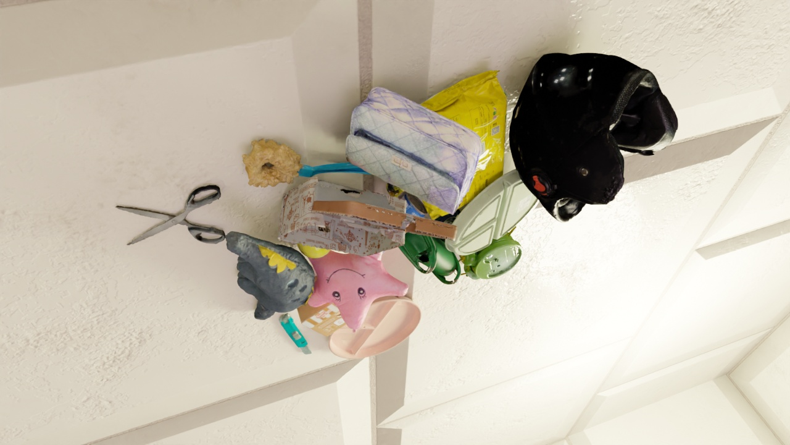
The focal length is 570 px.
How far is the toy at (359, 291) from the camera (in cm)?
103.0
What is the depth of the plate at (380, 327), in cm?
131.7
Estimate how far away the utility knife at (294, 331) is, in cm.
124.3
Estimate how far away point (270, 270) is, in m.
0.94
